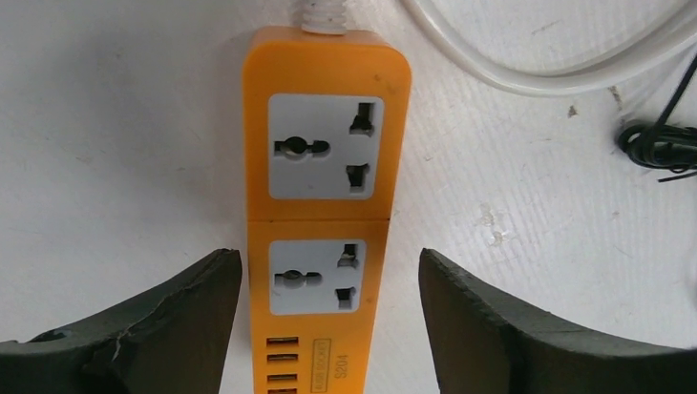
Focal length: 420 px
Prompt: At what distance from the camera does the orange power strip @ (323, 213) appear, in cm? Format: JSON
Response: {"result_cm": 13.5}

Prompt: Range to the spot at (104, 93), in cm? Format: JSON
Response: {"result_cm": 13.8}

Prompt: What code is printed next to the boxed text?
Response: S204

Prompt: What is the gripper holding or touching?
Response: The gripper's fingers are open and not holding anything.

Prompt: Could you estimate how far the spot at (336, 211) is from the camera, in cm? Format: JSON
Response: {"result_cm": 13.5}

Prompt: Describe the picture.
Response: An orange power strip with white socket panels lies on a scuffed white surface between two dark gripper fingers, with a white cable and a black wire to the upper right.

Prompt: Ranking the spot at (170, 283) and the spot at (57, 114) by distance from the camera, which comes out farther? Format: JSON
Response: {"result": "spot at (57, 114)"}

